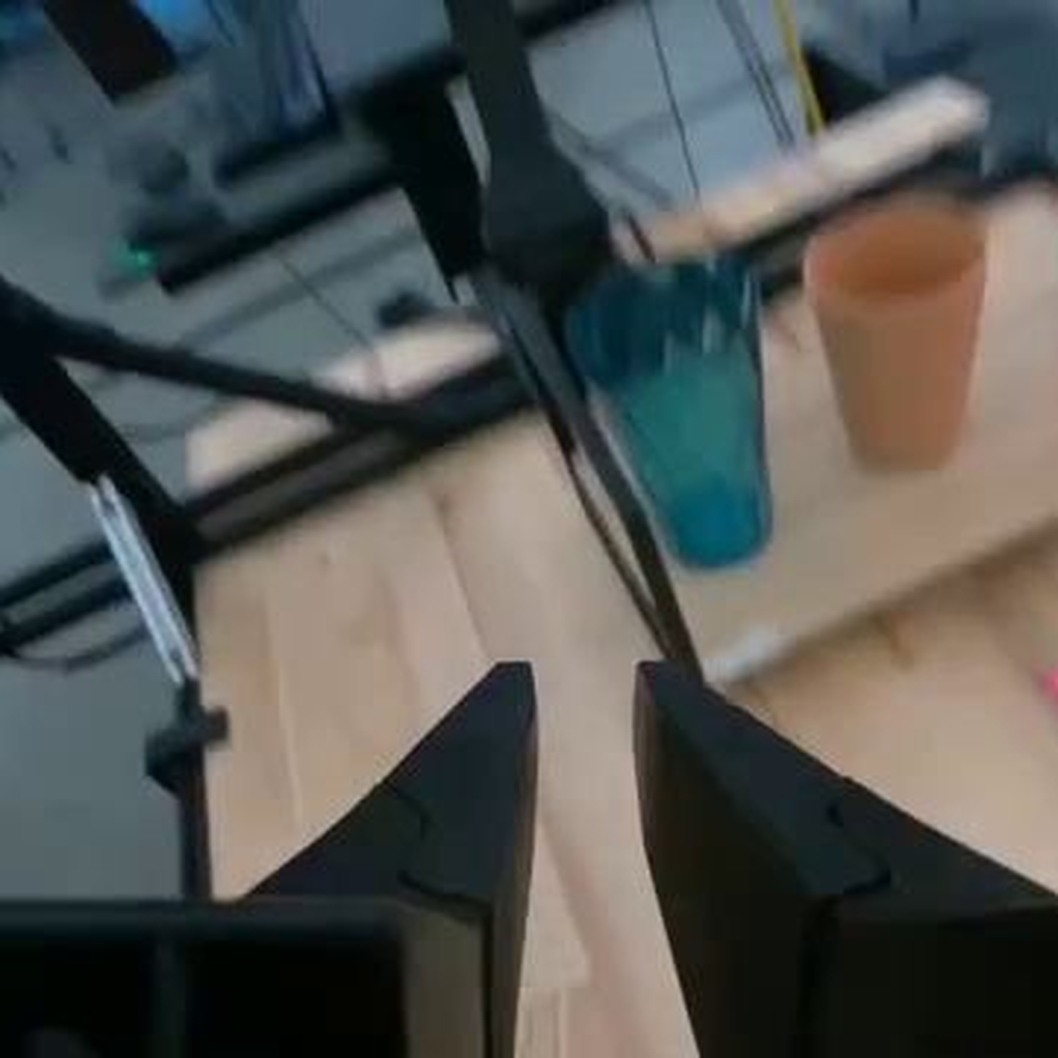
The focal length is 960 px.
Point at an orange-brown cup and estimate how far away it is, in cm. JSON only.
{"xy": [897, 263], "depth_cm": 49.3}
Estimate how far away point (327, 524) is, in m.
0.745
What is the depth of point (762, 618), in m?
0.502
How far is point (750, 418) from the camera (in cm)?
46.7
